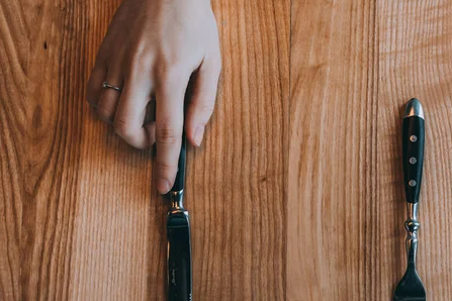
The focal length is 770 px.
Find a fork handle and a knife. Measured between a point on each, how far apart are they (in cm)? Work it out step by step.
Fork handle: pixel (413, 149), depth ≈ 58.3 cm
Knife: pixel (179, 272), depth ≈ 57.7 cm
Offset in the image plane ≈ 20.0 cm
Depth offset = 58.3 − 57.7 = 0.6 cm
Total distance = √(offset in the image plane² + depth offset²) = √(20.0² + 0.6²) = 20.0 cm
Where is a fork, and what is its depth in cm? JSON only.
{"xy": [411, 280], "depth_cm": 57.2}
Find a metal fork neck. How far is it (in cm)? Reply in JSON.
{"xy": [412, 232], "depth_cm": 57.6}
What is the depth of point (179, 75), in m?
0.565
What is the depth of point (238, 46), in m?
0.613
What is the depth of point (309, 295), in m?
0.581
